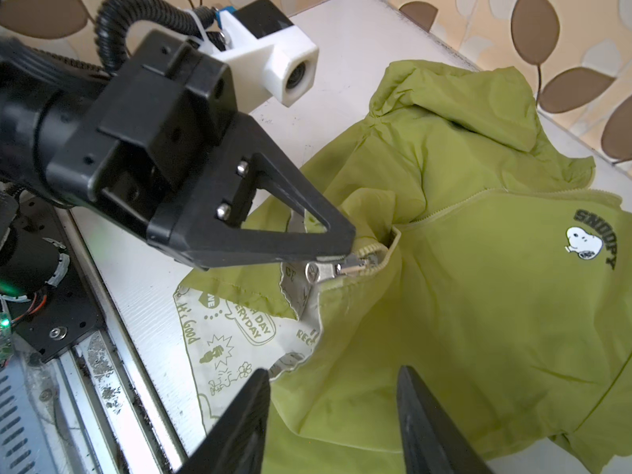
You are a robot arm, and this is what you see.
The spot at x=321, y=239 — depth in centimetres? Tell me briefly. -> Approximately 13.1 centimeters.
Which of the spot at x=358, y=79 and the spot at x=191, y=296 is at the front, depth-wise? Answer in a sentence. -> The spot at x=191, y=296 is in front.
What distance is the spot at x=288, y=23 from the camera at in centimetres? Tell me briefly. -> About 15.4 centimeters from the camera.
